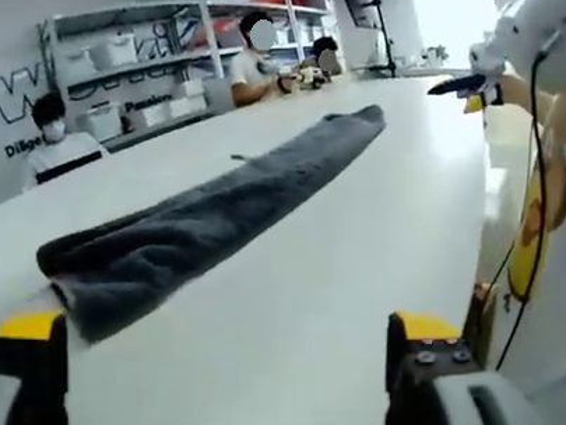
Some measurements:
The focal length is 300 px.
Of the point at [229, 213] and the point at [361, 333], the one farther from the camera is the point at [229, 213].
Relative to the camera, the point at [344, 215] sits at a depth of 31.4 cm.
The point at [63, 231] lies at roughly 46.4 cm from the camera.
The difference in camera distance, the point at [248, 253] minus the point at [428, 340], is 20.7 cm.
